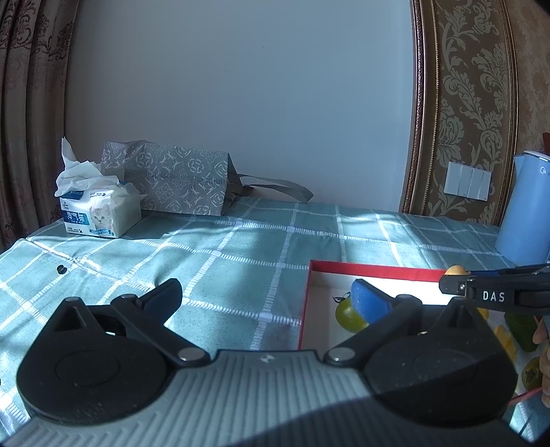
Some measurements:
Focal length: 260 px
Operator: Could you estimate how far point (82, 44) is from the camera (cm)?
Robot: It's roughly 64.8 centimetres from the lens.
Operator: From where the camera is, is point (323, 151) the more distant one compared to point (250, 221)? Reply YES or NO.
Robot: YES.
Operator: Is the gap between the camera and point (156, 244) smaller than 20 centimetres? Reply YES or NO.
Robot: NO.
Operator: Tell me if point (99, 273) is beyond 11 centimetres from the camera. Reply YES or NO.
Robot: YES.
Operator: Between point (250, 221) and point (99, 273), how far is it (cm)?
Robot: Roughly 26.5 centimetres in a straight line.
